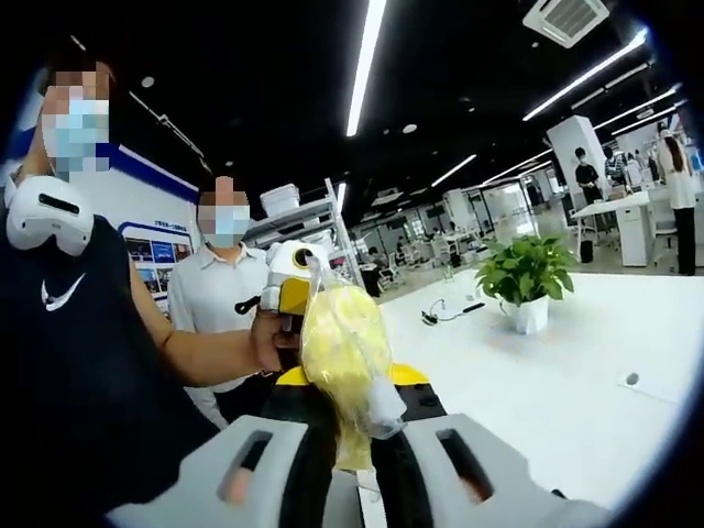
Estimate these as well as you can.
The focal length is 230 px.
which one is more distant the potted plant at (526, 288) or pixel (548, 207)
Pixel (548, 207).
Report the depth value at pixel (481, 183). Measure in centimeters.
531.6 centimeters.
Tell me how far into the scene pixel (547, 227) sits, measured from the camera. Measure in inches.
161.5 inches.
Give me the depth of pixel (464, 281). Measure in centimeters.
152.3 centimeters.
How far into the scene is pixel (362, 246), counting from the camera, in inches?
227.5 inches.
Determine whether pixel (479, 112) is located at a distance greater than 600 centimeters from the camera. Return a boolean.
False
